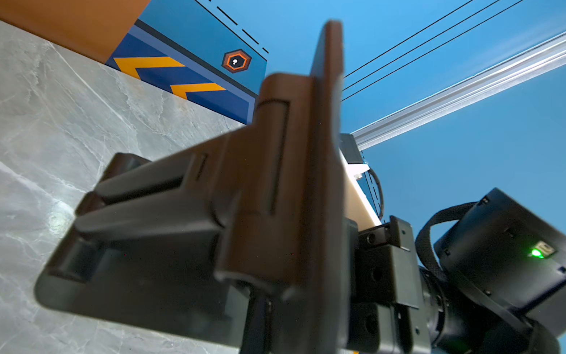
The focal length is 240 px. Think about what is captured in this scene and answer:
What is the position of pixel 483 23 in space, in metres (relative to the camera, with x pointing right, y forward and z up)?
(0.329, 0.404, 0.237)

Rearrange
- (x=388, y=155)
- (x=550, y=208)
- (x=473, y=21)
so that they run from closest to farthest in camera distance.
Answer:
(x=473, y=21)
(x=550, y=208)
(x=388, y=155)

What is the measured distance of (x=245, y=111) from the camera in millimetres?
490

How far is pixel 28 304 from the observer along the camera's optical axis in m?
0.19

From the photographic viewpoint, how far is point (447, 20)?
384mm

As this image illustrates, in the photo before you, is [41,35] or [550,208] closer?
[41,35]

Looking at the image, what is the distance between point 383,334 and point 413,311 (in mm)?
21

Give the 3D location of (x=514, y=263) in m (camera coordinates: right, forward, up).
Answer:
(0.145, 0.159, -0.050)

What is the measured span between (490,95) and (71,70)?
30.67 inches

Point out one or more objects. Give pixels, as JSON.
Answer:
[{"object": "phone stand", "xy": [274, 201]}]

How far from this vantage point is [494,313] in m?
0.18

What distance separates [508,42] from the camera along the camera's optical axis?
0.46 m

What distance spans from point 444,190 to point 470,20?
34.8 cm

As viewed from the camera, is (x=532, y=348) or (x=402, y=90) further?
(x=402, y=90)

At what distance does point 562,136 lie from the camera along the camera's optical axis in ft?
1.64

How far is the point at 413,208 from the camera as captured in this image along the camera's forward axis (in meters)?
0.63

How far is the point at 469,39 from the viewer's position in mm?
431

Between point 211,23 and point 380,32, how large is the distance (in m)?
0.25
